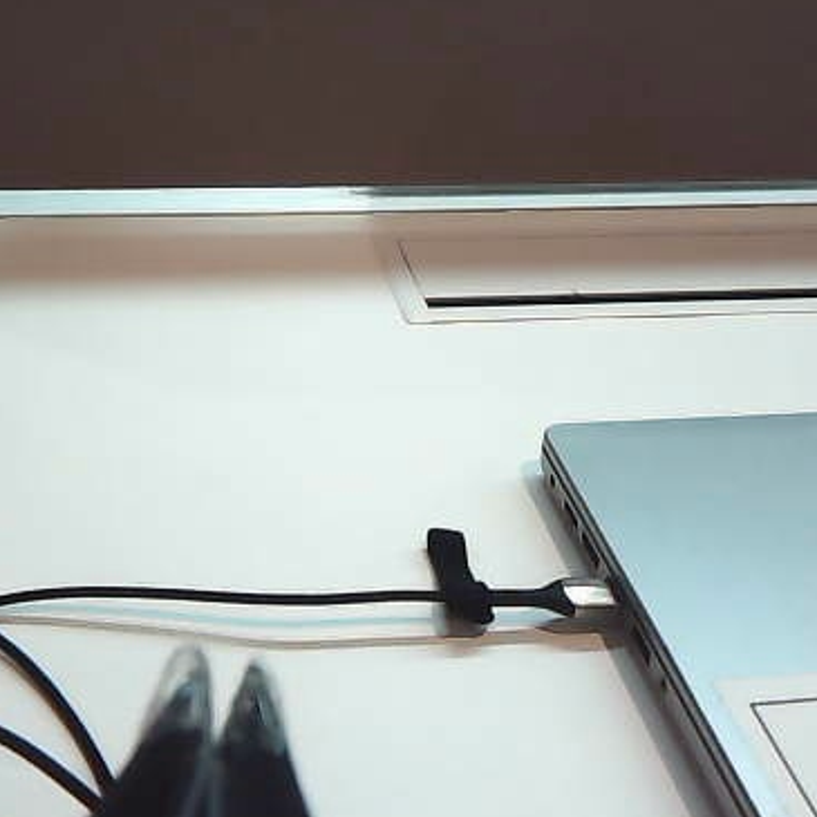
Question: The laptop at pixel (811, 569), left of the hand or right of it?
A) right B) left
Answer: A) right

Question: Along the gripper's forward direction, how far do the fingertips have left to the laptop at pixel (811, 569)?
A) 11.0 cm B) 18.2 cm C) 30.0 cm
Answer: B) 18.2 cm

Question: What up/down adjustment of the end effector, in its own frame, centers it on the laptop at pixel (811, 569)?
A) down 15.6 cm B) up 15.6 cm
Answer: A) down 15.6 cm

